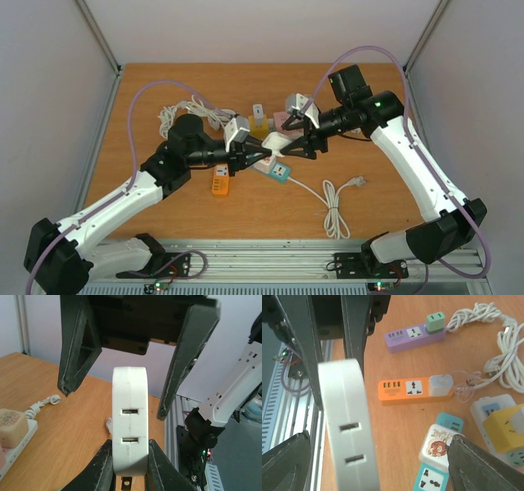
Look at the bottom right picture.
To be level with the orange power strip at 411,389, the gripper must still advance two hundred eighty-eight millimetres.
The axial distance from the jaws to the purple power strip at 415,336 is four hundred fifteen millimetres.
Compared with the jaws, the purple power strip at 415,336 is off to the right.
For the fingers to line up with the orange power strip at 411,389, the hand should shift sixty-eight millimetres right.
